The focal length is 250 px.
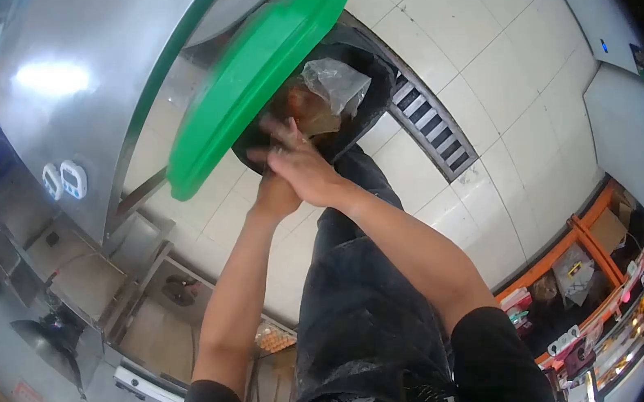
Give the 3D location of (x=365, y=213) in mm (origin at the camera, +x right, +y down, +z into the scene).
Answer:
(68, 19, 392)

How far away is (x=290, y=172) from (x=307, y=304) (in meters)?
0.363

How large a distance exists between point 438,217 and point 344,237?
2.599 feet

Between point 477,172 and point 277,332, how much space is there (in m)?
1.677

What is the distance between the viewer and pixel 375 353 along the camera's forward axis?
0.402 meters

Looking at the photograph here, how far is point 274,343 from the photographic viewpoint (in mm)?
1634

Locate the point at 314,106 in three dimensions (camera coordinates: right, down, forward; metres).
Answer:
(-0.017, -0.256, 0.646)

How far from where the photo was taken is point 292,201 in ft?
1.449

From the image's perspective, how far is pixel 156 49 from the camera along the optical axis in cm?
20.0

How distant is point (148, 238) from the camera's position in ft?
4.194

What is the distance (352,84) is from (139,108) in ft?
1.573

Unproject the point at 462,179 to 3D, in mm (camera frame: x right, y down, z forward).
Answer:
(749, -123, 1181)

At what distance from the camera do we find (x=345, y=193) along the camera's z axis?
39.1 centimetres

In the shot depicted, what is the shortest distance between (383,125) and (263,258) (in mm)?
819

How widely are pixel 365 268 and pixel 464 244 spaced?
1.068 metres

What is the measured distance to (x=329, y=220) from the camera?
0.826 m

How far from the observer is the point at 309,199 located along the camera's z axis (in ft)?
1.274

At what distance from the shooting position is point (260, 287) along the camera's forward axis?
1.294 feet
